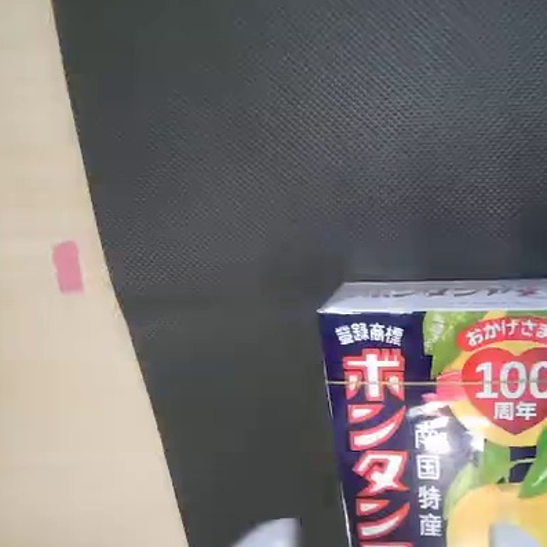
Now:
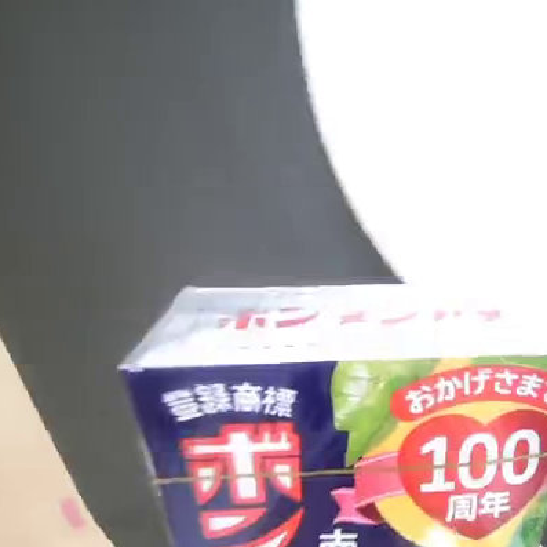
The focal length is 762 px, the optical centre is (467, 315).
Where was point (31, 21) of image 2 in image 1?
out of view
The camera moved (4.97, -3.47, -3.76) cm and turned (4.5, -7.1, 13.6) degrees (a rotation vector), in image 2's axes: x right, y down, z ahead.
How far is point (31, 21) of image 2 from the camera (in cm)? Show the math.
Match in image 1: out of view, so can't triangulate
Estimated depth ≈ 15.7 cm
